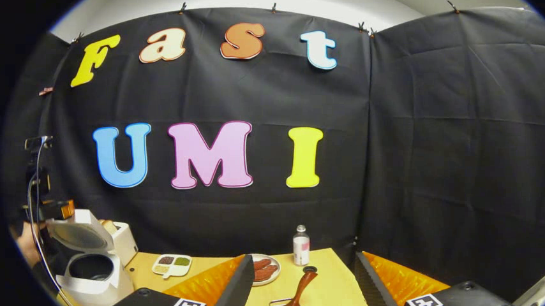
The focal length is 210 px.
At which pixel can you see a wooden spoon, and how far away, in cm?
[296, 300], 35.1 cm

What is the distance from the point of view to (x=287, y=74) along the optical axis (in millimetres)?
895

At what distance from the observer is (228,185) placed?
842mm

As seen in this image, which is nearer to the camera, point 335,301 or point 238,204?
point 335,301

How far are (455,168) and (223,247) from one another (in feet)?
3.575

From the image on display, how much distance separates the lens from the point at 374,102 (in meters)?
0.991

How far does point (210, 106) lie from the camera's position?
0.823 m

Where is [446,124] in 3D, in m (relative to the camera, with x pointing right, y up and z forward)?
(0.719, 0.155, 0.617)

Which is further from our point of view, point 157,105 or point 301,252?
point 157,105

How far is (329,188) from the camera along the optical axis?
3.078ft

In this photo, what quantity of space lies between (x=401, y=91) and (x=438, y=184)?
55.6 cm

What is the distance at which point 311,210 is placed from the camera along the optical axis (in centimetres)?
91.7

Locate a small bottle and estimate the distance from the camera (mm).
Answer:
(300, 244), 639 mm

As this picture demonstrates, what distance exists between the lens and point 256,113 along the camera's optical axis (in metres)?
0.866

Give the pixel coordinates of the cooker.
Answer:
(91,279)

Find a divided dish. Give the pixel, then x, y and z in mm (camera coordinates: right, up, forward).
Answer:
(172, 262), at (-429, -486, 640)

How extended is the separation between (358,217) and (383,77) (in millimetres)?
900

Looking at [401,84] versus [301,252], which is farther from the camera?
[401,84]

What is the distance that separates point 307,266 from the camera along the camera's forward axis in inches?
24.97

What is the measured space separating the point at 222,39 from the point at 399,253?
143.8 cm

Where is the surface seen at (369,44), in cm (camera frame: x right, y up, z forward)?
(58.4, 80.9, 102.5)
